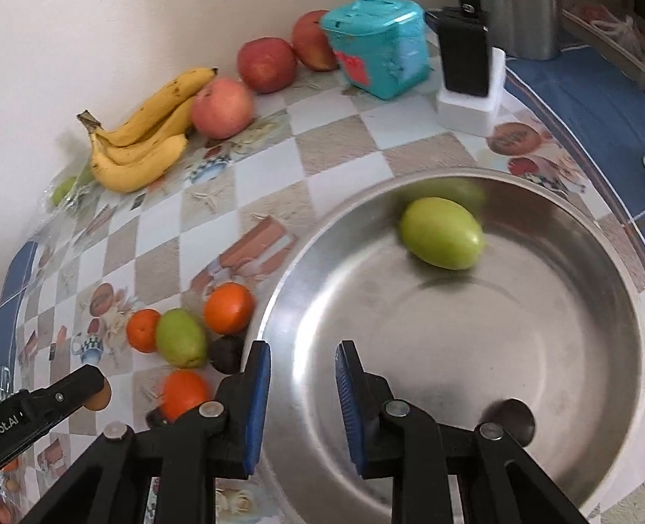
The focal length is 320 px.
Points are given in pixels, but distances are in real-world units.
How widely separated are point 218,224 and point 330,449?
0.668ft

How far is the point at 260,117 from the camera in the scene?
32.3cm

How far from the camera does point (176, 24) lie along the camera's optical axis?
11.88 inches

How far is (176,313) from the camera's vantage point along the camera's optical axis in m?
0.20

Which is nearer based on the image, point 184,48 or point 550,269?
point 550,269

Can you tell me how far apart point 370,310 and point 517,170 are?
153 mm

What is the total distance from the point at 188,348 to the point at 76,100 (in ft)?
1.50

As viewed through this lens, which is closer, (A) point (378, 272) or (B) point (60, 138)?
(A) point (378, 272)

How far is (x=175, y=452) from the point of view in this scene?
0.184 feet

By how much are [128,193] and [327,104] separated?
11.12 inches

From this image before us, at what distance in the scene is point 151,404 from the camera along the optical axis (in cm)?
21.3

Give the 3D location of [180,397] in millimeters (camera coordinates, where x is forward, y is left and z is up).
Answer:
(172, 89, -86)

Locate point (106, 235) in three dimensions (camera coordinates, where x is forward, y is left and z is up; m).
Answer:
(0.337, 0.276, 0.037)

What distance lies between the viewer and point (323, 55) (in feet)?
0.99

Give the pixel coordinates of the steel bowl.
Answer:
(609, 429)

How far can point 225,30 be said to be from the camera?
1.080 feet

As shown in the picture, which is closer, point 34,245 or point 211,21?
point 211,21

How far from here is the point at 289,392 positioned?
174mm
